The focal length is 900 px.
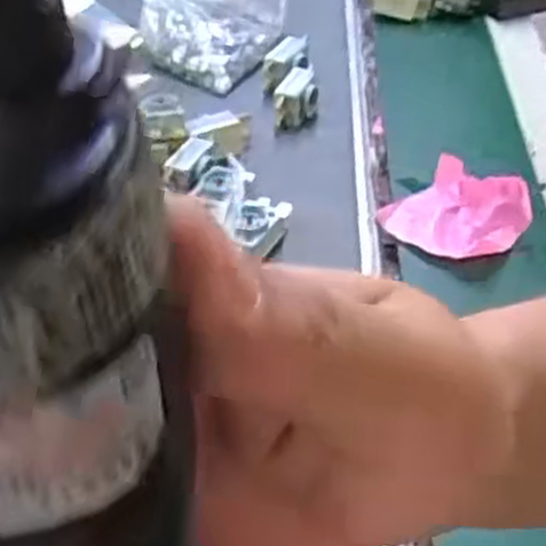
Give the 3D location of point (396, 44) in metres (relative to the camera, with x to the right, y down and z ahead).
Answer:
(0.108, -0.204, 0.808)

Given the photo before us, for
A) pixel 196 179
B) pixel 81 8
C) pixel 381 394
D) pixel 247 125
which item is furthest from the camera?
pixel 81 8

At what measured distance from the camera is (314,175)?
60.6 centimetres

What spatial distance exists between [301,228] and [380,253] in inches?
2.78

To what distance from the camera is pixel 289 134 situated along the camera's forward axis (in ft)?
2.066

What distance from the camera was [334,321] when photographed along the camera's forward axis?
121 mm

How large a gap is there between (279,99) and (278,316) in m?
0.531

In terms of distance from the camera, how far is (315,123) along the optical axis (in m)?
0.646

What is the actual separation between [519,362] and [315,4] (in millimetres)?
598

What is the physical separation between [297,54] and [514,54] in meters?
0.239

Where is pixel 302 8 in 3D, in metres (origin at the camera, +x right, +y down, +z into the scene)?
(0.023, -0.212, 0.721)

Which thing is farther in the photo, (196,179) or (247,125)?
(247,125)

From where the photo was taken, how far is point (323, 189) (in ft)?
1.963

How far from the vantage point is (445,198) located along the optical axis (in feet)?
2.029

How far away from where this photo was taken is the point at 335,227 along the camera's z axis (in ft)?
1.938

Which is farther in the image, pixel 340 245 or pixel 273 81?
pixel 273 81

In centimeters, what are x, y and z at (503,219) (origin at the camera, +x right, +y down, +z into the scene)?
(14.7, -3.5, 59.9)

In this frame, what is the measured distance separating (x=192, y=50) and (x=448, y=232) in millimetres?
238

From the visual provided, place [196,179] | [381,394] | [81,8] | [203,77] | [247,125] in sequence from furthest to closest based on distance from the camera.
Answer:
1. [81,8]
2. [203,77]
3. [247,125]
4. [196,179]
5. [381,394]

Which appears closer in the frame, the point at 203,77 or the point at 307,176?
the point at 307,176

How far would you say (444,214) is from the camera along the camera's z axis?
609mm

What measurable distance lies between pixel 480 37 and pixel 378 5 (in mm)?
95

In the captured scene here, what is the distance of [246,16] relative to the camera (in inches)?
28.01
